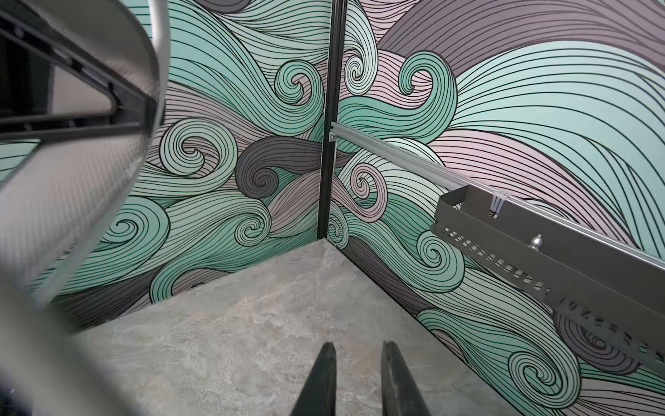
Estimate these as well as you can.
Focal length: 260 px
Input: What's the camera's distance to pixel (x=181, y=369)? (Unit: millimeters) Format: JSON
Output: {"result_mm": 571}
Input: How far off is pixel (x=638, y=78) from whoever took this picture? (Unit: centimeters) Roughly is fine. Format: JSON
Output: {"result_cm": 31}
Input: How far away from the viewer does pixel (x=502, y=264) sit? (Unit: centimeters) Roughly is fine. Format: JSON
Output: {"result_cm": 36}
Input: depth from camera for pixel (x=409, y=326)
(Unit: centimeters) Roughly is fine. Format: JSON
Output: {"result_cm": 68}
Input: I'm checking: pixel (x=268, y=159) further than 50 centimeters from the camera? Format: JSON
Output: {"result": true}
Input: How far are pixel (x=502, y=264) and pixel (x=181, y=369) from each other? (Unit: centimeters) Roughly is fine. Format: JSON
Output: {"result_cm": 63}
